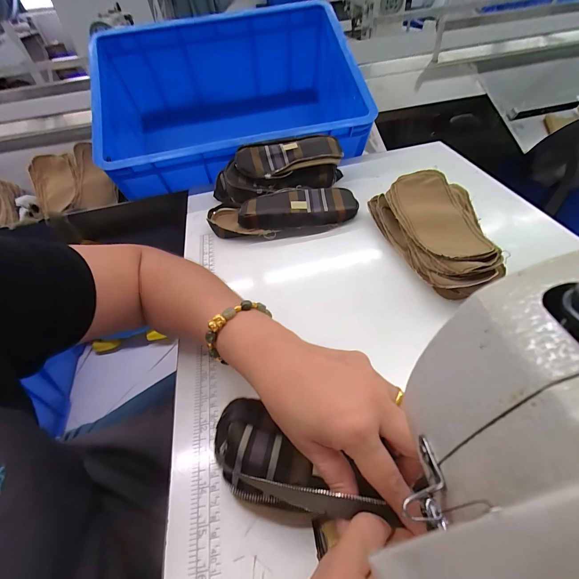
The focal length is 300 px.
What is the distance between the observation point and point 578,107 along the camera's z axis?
79.3cm

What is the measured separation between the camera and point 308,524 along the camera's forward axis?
0.726 feet

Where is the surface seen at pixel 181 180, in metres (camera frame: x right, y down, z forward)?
(-0.209, -0.211, 0.578)

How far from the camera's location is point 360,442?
189 mm

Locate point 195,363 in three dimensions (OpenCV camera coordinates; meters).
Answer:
(-0.104, 0.081, 0.327)

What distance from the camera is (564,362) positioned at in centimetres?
6.4

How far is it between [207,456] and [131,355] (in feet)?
2.003

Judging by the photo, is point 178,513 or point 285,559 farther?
point 178,513

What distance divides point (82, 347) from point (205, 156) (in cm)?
60.3

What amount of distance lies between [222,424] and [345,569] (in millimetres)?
131

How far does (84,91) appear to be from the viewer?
71.4cm

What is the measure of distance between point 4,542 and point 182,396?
0.473ft

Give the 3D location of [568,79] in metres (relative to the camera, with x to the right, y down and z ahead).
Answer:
(0.997, -0.749, 1.064)

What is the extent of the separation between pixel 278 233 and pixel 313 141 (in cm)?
18.4

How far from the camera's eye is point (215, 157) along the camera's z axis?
0.554m

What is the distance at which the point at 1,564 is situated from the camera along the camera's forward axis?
7.42 inches

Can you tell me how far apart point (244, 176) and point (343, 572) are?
0.484 meters

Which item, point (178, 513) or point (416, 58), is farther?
point (416, 58)

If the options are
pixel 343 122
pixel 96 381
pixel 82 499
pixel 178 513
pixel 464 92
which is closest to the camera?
pixel 178 513

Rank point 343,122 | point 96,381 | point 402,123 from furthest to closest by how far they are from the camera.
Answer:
1. point 402,123
2. point 96,381
3. point 343,122

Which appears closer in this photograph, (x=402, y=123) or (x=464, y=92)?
(x=464, y=92)

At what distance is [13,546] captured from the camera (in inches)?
7.74

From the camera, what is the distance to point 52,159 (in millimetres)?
665
